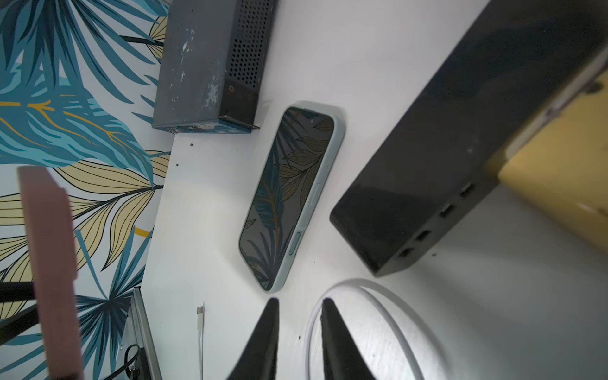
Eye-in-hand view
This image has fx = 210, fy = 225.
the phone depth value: 17.3 cm
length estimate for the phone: 15.5 cm
